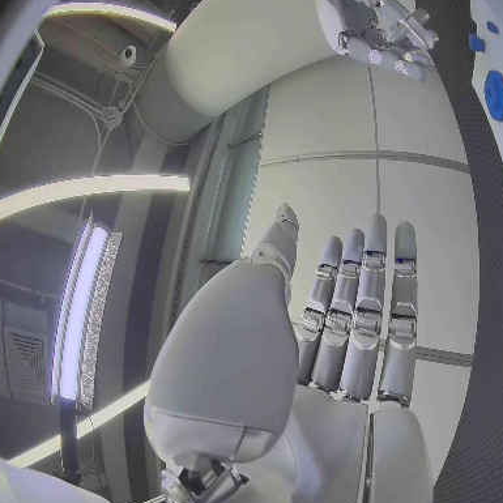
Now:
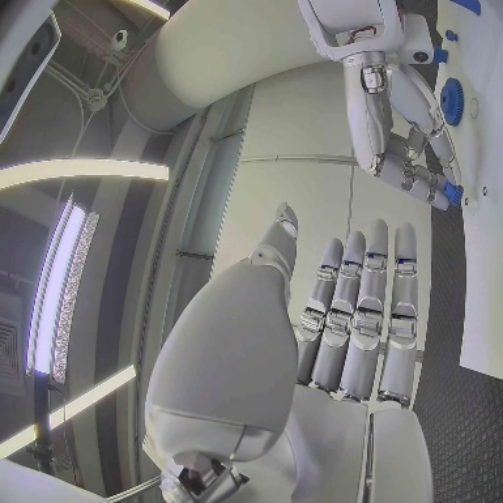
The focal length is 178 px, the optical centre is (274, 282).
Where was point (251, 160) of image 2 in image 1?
[271, 163]
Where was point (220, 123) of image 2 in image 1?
[236, 129]
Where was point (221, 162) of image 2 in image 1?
[241, 168]
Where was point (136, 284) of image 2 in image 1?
[162, 294]
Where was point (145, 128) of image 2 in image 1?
[162, 141]
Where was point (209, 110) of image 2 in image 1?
[225, 117]
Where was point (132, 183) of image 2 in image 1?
[154, 196]
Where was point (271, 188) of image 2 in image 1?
[294, 190]
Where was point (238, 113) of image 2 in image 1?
[254, 116]
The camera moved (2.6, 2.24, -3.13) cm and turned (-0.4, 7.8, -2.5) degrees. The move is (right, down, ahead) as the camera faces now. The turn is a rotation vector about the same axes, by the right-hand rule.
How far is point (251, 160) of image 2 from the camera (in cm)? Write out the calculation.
Same point in image 1: (271, 163)
Lens distortion: too large to triangulate
Estimated depth ≈ 127.9 cm
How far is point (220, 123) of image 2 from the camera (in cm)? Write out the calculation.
Same point in image 1: (236, 129)
Lens distortion: too large to triangulate
Estimated depth ≈ 203.9 cm
